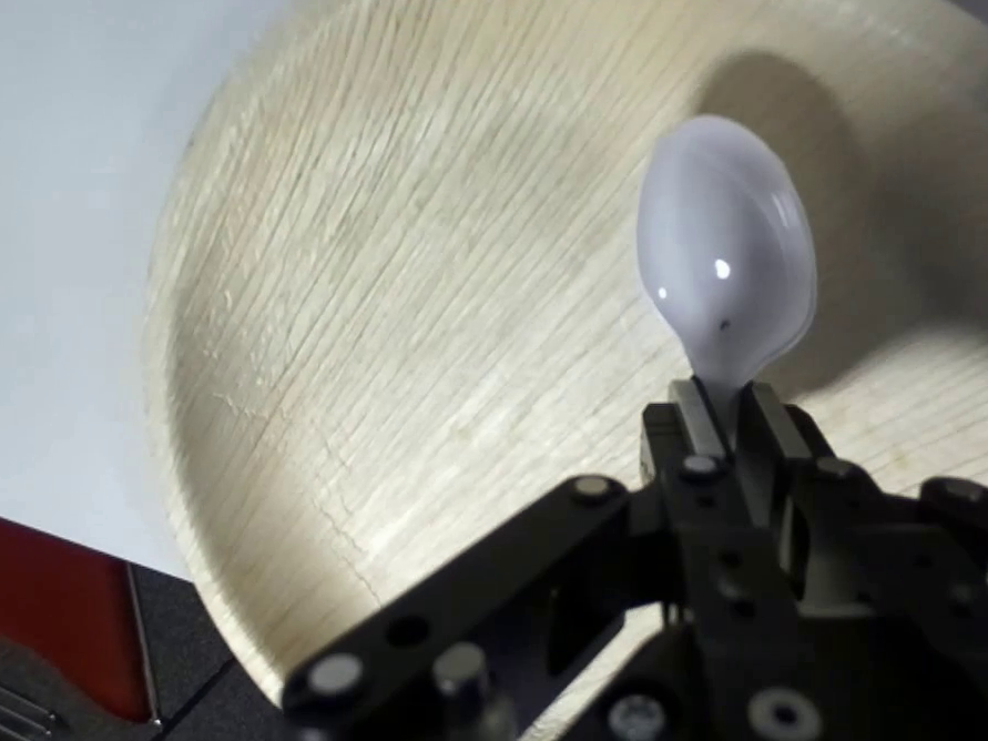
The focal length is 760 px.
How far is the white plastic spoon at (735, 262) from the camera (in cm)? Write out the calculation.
True span ≈ 5.3 cm
Edge pixels: (661, 138), (788, 350)
Apparent span = √((788 − 661)² + (350 − 138)²) = 247 px
Distance from the camera = focal length × true span ÷ apparent span = 760 × 5.3 ÷ 247 = 16.3 cm
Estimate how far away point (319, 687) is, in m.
0.080
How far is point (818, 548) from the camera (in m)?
0.113
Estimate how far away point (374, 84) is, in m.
0.173
